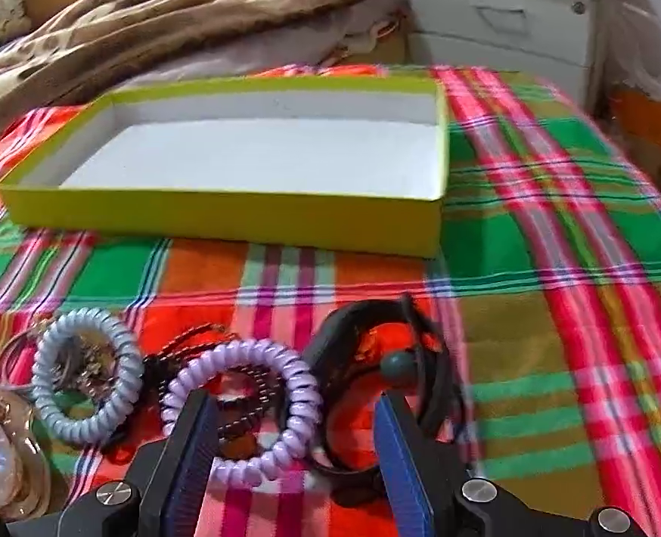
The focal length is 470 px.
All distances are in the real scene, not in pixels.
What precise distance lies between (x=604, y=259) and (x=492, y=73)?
268 millimetres

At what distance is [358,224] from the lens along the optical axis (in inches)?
8.25

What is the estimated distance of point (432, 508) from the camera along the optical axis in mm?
73

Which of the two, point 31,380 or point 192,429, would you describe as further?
point 31,380

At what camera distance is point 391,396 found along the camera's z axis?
0.113 metres

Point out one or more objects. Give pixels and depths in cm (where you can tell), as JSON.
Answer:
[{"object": "grey nightstand", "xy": [511, 7], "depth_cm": 72.3}, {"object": "lilac band", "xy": [246, 411]}, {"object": "black band", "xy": [371, 377]}]

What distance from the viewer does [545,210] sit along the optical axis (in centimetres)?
23.6

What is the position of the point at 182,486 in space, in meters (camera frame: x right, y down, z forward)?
(-0.028, 0.042, 0.080)

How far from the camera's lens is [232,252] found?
228 mm

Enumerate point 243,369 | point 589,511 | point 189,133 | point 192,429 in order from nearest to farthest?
point 192,429 < point 589,511 < point 243,369 < point 189,133

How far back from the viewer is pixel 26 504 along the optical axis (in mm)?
118

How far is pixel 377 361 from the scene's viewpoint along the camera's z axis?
17.5 centimetres

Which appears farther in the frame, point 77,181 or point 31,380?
point 77,181

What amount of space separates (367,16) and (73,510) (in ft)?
3.160

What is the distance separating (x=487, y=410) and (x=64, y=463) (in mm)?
159

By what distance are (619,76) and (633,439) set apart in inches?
41.61

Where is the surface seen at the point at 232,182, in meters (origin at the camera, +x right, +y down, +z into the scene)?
(-0.058, -0.052, 0.274)

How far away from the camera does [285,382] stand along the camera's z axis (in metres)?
0.150
